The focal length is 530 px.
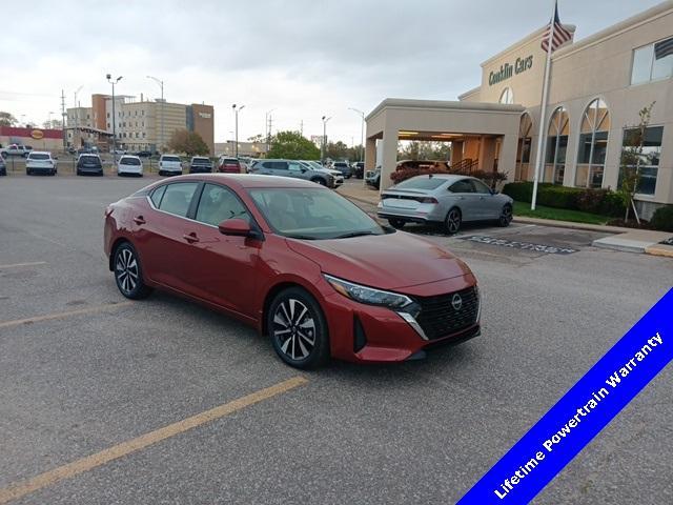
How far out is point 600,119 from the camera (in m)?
20.1

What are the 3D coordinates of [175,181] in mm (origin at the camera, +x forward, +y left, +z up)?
(5965, 1818, 800)

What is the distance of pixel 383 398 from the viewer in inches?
152

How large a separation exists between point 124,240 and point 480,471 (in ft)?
16.0

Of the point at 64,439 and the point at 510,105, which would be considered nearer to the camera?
the point at 64,439

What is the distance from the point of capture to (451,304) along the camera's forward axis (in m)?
4.14

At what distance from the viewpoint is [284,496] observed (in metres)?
2.73

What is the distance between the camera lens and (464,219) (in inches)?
537

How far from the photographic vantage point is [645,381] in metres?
1.51

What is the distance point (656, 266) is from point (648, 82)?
1046 cm

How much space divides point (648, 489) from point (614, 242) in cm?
1050

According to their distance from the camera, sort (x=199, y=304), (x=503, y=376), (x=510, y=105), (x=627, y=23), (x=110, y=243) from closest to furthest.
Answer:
1. (x=503, y=376)
2. (x=199, y=304)
3. (x=110, y=243)
4. (x=627, y=23)
5. (x=510, y=105)

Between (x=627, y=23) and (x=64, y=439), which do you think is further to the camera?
(x=627, y=23)

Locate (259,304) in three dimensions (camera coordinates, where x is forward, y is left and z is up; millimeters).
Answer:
(4531, 661, -445)

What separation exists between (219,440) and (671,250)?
1108 centimetres

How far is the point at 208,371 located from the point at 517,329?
321cm

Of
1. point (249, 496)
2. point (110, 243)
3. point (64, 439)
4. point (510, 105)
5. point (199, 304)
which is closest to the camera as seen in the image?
point (249, 496)

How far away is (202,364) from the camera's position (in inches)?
173

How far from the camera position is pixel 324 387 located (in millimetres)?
3992

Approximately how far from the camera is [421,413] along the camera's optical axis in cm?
363

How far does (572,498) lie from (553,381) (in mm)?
1617

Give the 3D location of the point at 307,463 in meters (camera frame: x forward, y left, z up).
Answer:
(3.02, 0.17, -1.20)

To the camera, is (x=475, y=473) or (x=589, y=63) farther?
(x=589, y=63)
